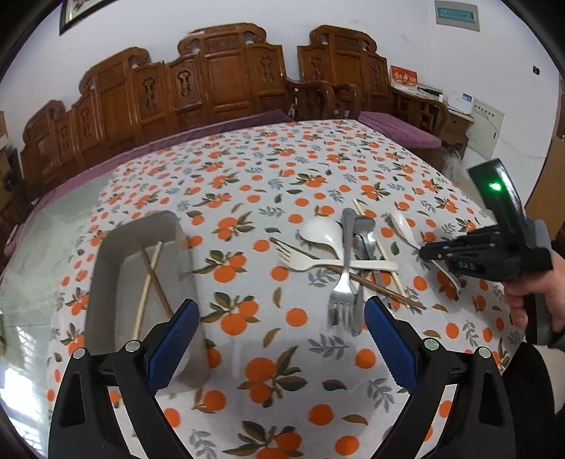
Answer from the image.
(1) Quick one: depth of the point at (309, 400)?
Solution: 0.150 metres
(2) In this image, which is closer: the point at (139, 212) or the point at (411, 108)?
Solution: The point at (139, 212)
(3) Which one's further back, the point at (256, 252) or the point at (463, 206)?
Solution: The point at (463, 206)
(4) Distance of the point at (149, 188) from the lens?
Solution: 0.402 metres
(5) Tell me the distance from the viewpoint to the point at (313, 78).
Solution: 1.085 metres
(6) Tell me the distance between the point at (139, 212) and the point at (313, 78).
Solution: 1.310 metres
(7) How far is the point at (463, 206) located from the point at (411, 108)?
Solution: 1.188 metres
